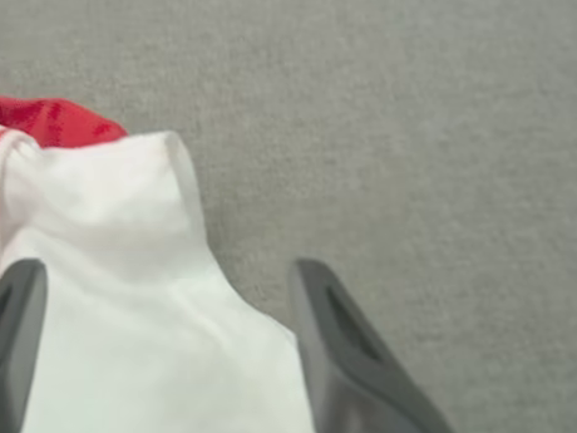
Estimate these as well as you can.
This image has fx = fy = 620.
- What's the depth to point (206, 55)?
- About 10.5 in.
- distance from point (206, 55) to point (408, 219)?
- About 4.6 in.
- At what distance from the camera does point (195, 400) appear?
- About 6.7 in.
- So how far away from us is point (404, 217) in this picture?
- About 8.4 in.
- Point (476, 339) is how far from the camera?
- About 7.4 in.
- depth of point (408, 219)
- About 8.4 in.
